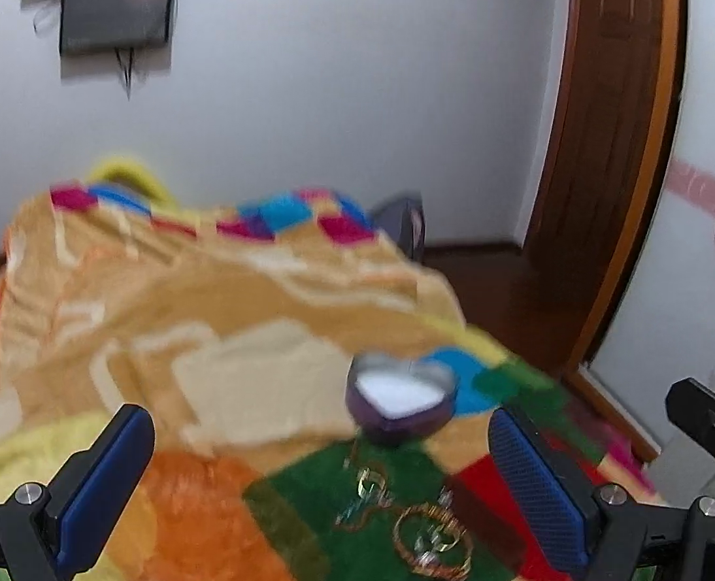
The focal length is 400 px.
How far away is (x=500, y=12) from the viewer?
1503 millimetres

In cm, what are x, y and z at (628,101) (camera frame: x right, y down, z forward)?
(128.1, -86.6, 140.2)

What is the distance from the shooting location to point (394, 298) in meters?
0.619

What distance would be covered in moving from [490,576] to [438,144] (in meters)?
1.796

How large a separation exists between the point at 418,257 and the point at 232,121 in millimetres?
913

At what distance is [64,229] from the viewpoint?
0.557 meters

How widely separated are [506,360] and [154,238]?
0.583 meters

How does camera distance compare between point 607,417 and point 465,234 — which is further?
point 465,234

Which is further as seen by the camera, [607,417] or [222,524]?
[607,417]

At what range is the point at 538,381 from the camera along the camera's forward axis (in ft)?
1.402

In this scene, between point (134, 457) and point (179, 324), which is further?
point (179, 324)

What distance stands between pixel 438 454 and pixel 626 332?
3.687ft

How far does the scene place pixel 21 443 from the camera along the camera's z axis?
8.48 inches

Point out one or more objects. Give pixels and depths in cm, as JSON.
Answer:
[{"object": "patchwork blanket", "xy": [221, 331], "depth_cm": 40.9}, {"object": "open purple heart-shaped box", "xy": [400, 398], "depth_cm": 34.4}, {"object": "wooden door", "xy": [609, 89], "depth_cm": 148.2}]

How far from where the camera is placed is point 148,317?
15.88 inches

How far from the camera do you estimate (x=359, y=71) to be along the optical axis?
4.695 feet

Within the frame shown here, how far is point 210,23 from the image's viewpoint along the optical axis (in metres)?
1.114

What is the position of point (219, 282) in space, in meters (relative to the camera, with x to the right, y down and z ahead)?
(-0.162, -0.010, 0.458)
